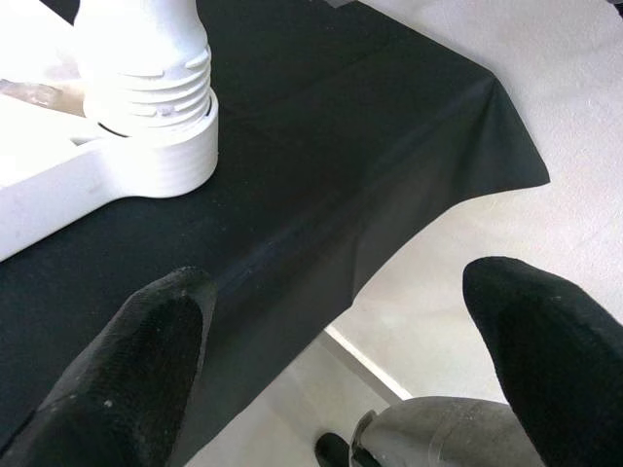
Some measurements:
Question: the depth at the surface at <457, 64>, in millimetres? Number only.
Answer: 354

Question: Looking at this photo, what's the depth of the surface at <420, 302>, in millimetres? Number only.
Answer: 649

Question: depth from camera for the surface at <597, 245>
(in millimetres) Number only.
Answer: 416

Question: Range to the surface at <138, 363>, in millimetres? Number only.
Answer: 64

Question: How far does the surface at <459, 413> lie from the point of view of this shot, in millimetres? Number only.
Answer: 346

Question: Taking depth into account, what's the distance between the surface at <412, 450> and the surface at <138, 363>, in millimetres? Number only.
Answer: 375

